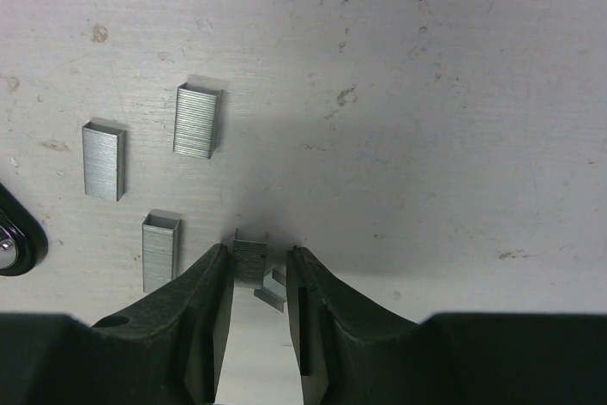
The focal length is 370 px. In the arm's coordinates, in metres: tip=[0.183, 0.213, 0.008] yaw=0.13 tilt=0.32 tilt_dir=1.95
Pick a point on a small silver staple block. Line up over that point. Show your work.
Small silver staple block: at (104, 137)
Spot straight below the gripper: (258, 251)
Error right in the image ≈ -0.051 m
Error up in the image ≈ 0.048 m
Image right, in the arm's axes = (cos(yaw), sin(yaw)) = (cos(0.13), sin(0.13)) = (0.992, 0.130)
Image up, in the arm's axes = (-sin(yaw), cos(yaw)) = (-0.130, 0.992)
Move = error right * image right + error up * image up = -0.051 * (0.992, 0.130) + 0.048 * (-0.130, 0.992) = (-0.057, 0.041) m
New position = tip + move = (0.183, 0.213) + (-0.057, 0.041) = (0.126, 0.254) m
Distance to move = sqrt((-0.057)^2 + 0.041^2) = 0.070 m
Lined up already (within 0.02 m)? 0.070 >= 0.02, so no
